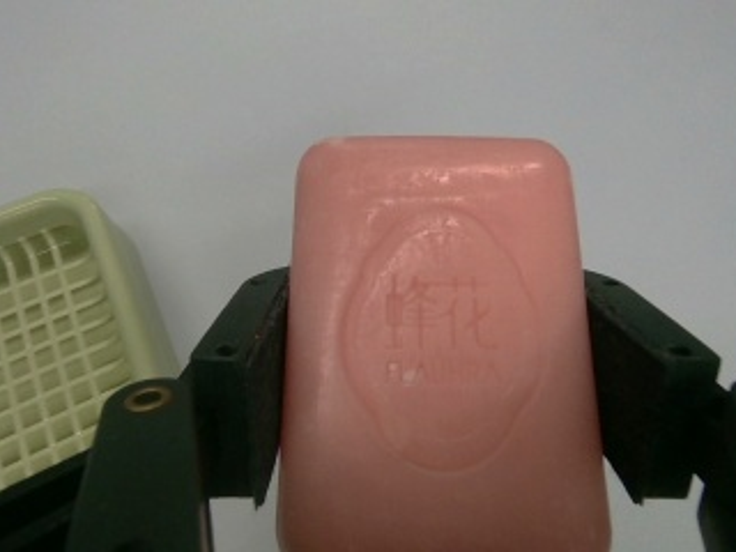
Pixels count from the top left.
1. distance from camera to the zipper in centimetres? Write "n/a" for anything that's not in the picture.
n/a
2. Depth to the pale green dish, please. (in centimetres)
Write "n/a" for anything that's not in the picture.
18.7 cm
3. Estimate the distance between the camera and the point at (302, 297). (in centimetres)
8.1 cm
